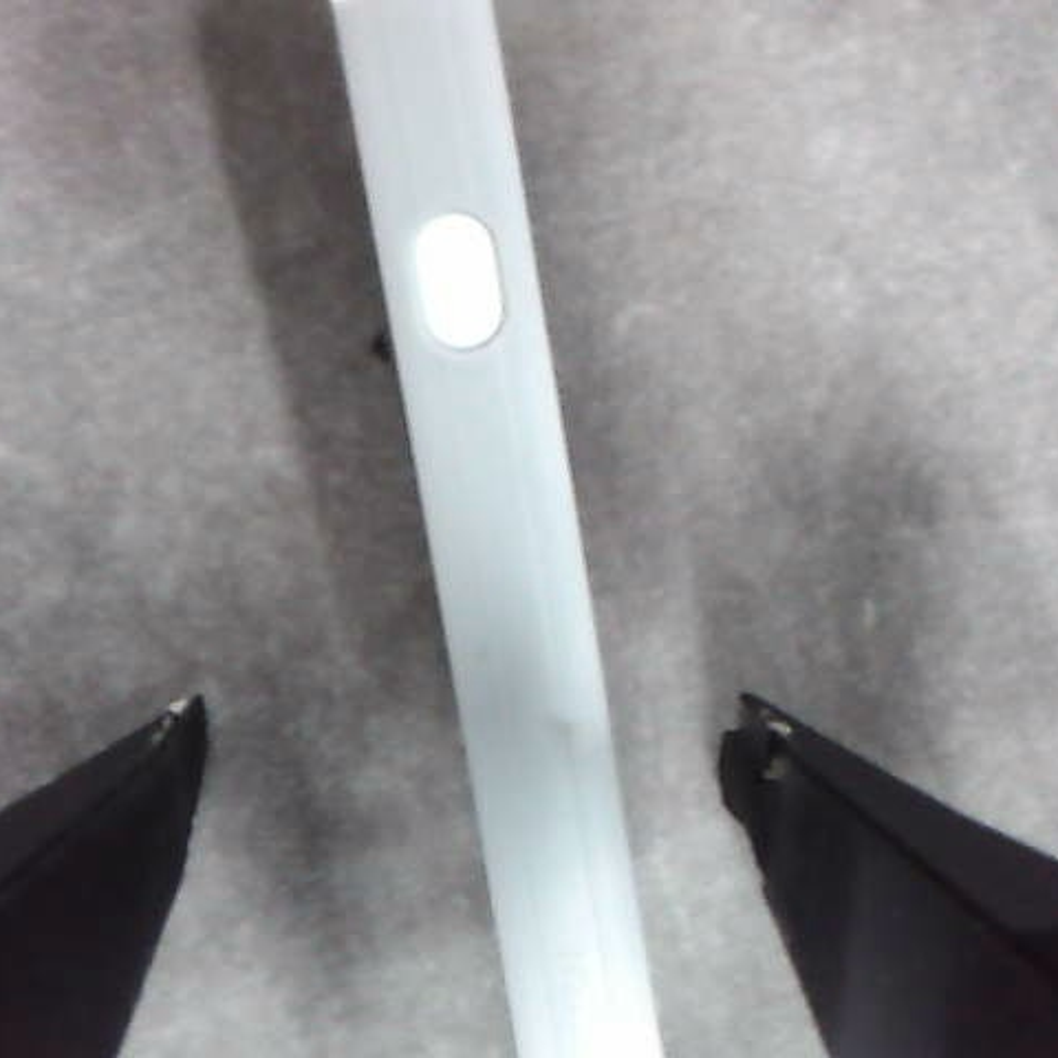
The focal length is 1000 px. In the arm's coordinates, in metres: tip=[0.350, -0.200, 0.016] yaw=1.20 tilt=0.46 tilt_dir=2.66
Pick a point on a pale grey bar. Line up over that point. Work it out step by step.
Pale grey bar: at (510, 618)
Spot straight below the gripper: (468, 733)
Gap right in the picture ≈ 0.005 m
Gap up in the picture ≈ 0.016 m
Picture right, in the arm's axes = (cos(yaw), sin(yaw)) = (cos(1.20), sin(1.20)) = (0.362, 0.932)
Picture up, in the arm's axes = (-sin(yaw), cos(yaw)) = (-0.932, 0.362)
Move = gap right × picture right + gap up × picture up = 0.005 × (0.362, 0.932) + 0.016 × (-0.932, 0.362) = (-0.013, 0.010) m
Target = tip + move = (0.350, -0.200) + (-0.013, 0.010) = (0.337, -0.190) m
Length of the move = √((-0.013)² + 0.010²) = 0.016 m
Lined up before the move (within 0.02 m)? 0.016 < 0.02, so yes
